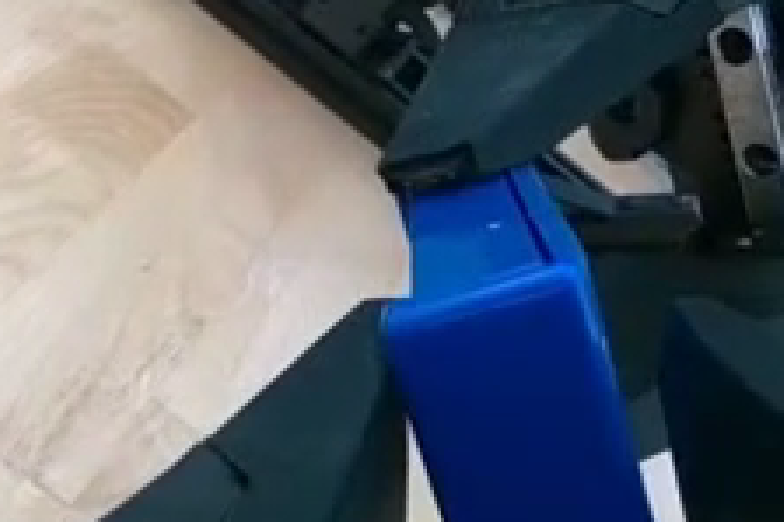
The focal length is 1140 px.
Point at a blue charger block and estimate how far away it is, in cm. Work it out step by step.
Location: (498, 352)
Edge pixels: (425, 456), (621, 404)
Span in pixels = √((621 − 425)² + (456 − 404)²) = 203 px
Physical span ≈ 1.6 cm
Depth = focal length × physical span / span in pixels = 1140 × 1.6 / 203 = 9.0 cm
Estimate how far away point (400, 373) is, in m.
0.085
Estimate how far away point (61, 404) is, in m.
0.284
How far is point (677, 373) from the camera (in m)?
0.101
